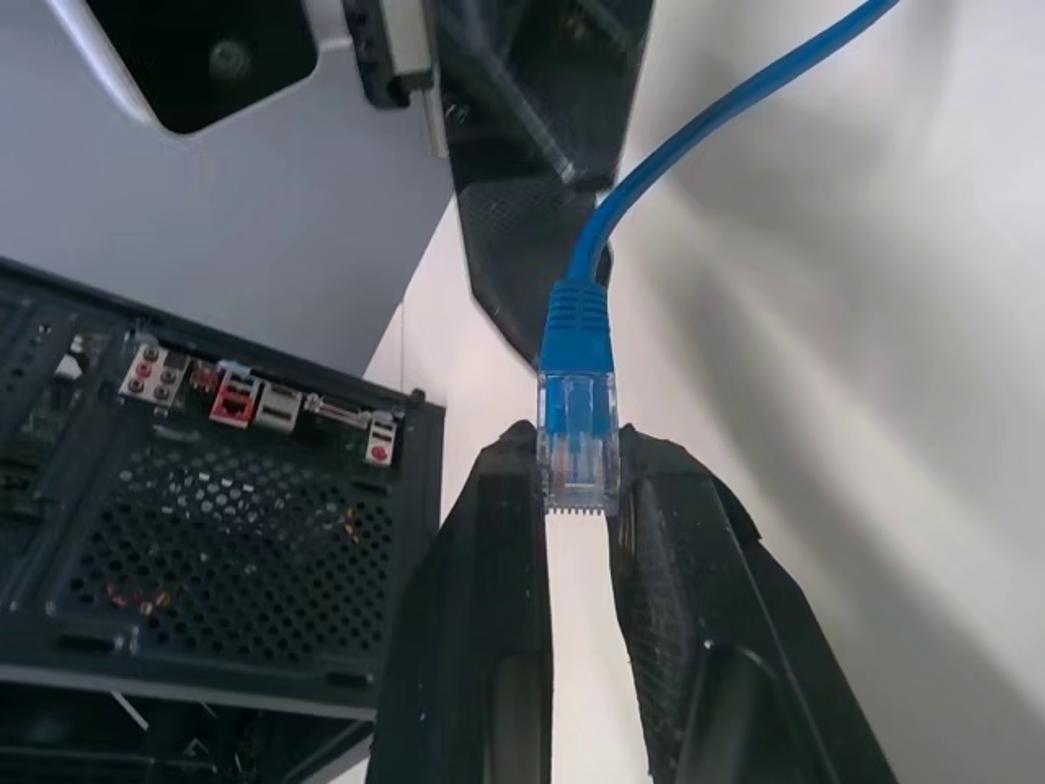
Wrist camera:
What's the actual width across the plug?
1.0 cm

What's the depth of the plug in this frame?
8.6 cm

